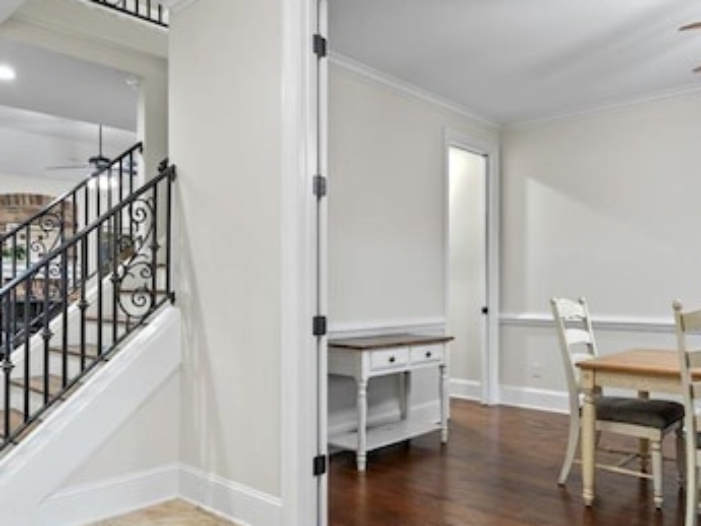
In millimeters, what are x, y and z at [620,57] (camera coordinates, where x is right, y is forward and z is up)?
(1791, 4542, 1375)

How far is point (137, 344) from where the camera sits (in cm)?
296

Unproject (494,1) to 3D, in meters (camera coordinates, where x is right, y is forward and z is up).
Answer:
(0.76, 3.61, 1.43)

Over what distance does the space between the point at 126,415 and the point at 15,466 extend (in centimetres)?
55

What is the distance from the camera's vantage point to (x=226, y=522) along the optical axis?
2.79m

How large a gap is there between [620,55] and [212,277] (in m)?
3.23

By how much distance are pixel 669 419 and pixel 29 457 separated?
10.0 feet

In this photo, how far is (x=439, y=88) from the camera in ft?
16.8

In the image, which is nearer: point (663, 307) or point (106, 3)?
point (106, 3)

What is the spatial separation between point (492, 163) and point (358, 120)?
1972 millimetres

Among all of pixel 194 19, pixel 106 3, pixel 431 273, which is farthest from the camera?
pixel 431 273

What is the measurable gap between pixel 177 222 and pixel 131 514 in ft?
4.86

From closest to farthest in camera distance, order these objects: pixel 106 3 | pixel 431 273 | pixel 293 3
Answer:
pixel 293 3 → pixel 106 3 → pixel 431 273

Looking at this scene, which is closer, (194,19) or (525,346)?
(194,19)

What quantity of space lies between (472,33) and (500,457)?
2.71 meters

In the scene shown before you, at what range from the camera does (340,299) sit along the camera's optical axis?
4.41m

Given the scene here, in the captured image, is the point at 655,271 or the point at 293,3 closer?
the point at 293,3

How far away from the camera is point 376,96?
4.79m

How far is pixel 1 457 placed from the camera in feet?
8.46

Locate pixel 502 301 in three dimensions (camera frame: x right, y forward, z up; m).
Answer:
(1.41, 6.13, -0.38)

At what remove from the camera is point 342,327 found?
441cm

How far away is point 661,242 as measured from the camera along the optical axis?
5.37 meters

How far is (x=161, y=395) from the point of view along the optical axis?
3.05 meters
